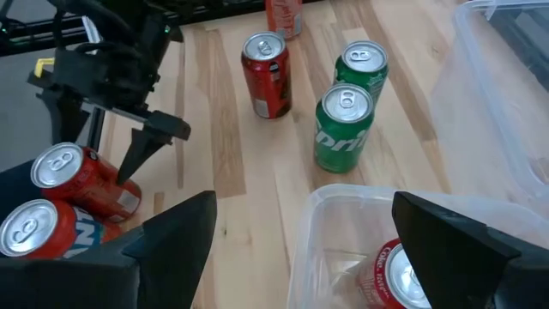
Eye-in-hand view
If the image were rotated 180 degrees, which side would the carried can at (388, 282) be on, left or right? left
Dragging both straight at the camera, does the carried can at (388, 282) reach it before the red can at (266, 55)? yes
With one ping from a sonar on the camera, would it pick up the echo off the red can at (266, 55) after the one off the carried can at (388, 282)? yes
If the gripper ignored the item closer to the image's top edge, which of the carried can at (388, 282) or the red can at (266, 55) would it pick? the carried can
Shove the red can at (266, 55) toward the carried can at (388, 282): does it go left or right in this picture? right
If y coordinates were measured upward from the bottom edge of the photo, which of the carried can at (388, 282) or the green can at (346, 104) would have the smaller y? the carried can
